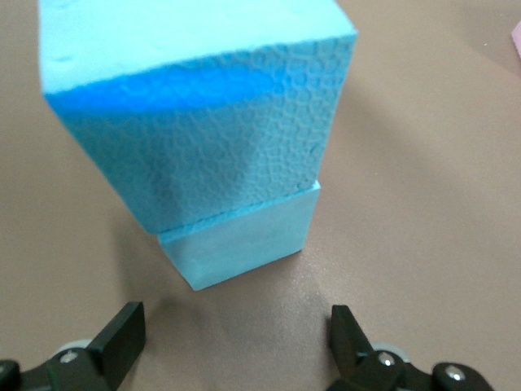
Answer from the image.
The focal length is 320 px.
Operator: How would the gripper need to translate, in its own coordinates, for its tips to touch the block @ (214, 250)? Reply in plain English.
Robot: To bring the fingertips to the block @ (214, 250), the gripper must move 0.009 m left, 0.043 m up and 0.034 m back.
